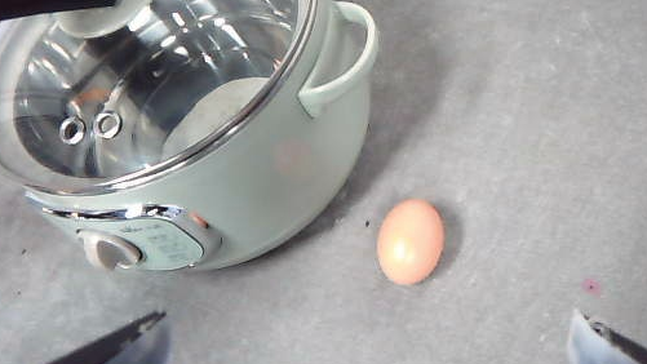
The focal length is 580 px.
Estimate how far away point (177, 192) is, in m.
0.327
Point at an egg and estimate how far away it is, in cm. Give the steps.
Position in the image: (411, 240)
Endpoints: (410, 199), (410, 284)
Size in pixels = 284 - 199 = 85 px
Real size ≈ 5.6 cm
Distance from the camera = focal length · real size / size in pixels = 580 · 5.6 / 85 = 38.2 cm
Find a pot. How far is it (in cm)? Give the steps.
Position in the image: (284, 165)
Endpoints: (110, 9), (306, 225)
Size in pixels = √((306 - 110)² + (225 - 9)²) = 292 px
Real size ≈ 17.5 cm
Distance from the camera = focal length · real size / size in pixels = 580 · 17.5 / 292 = 34.8 cm
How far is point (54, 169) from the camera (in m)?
0.360
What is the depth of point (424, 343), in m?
0.373
